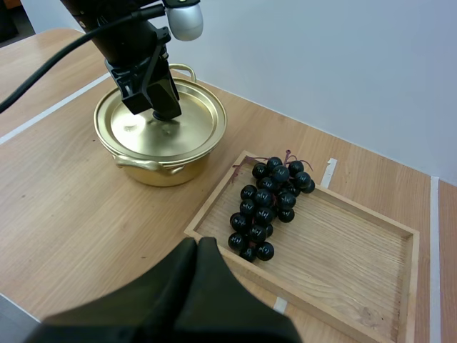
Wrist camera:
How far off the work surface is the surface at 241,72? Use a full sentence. The surface at 241,72 is 0.051 m above the work surface.
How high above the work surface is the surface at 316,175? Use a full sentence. Measured up from the work surface, the surface at 316,175 is at 0.000 m.
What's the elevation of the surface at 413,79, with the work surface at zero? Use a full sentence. The surface at 413,79 is 0.138 m above the work surface.
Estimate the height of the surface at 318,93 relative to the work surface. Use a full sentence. The surface at 318,93 is 0.065 m above the work surface.
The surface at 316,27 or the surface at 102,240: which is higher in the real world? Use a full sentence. The one that's higher is the surface at 316,27.
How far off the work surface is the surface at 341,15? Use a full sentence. Relative to the work surface, the height of the surface at 341,15 is 0.187 m.
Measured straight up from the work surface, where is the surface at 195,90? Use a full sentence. Measured up from the work surface, the surface at 195,90 is at 0.075 m.
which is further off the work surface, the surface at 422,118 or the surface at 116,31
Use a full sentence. Of the surface at 422,118 and the surface at 116,31, the surface at 116,31 is higher.
